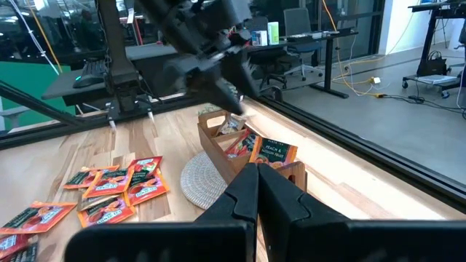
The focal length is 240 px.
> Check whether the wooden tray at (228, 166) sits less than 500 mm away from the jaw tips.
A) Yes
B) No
A
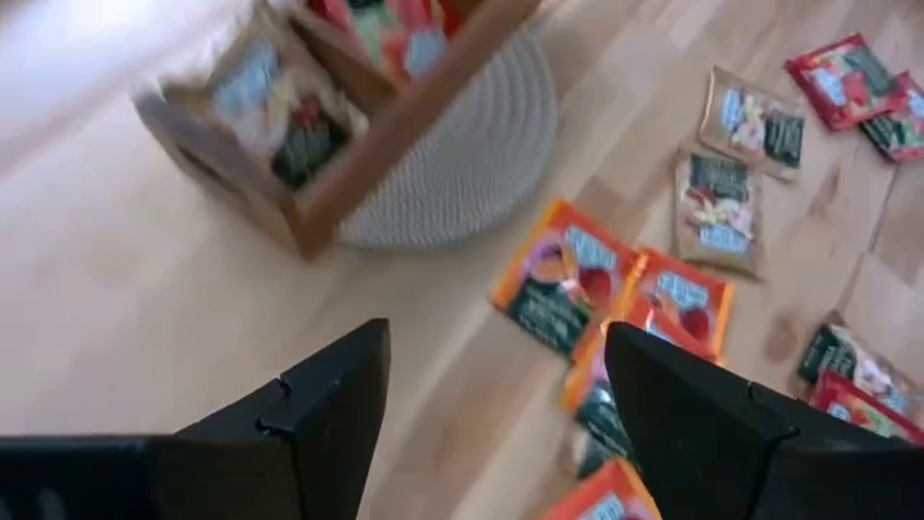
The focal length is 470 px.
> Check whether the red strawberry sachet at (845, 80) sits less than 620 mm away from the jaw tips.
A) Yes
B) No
A
